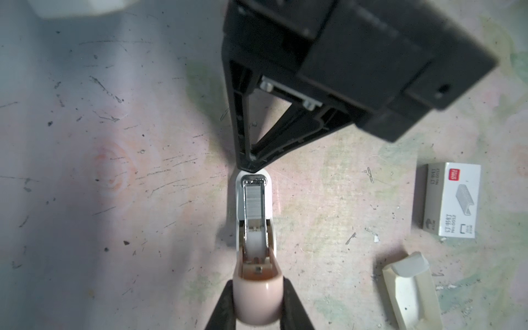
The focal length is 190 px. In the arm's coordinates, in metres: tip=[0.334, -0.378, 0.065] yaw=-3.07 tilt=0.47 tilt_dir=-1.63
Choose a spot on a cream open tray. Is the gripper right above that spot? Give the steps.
Cream open tray: at (411, 288)
Going straight down, the gripper lands at: (255, 286)
Offset right in the picture ≈ 0.141 m
Offset up in the picture ≈ -0.038 m
Picture right, in the arm's axes = (cos(yaw), sin(yaw)) = (cos(-3.07), sin(-3.07)) = (-0.997, -0.072)
Picture up, in the arm's axes = (-sin(yaw), cos(yaw)) = (0.072, -0.997)
Move = offset right × picture right + offset up × picture up = 0.141 × (-0.997, -0.072) + (-0.038) × (0.072, -0.997) = (-0.143, 0.028) m
Goal = tip + move = (0.334, -0.378) + (-0.143, 0.028) = (0.191, -0.350) m
Length of the move = √((-0.143)² + 0.028²) = 0.146 m
Lined up (within 0.02 m)? 0.146 ≥ 0.02, so no
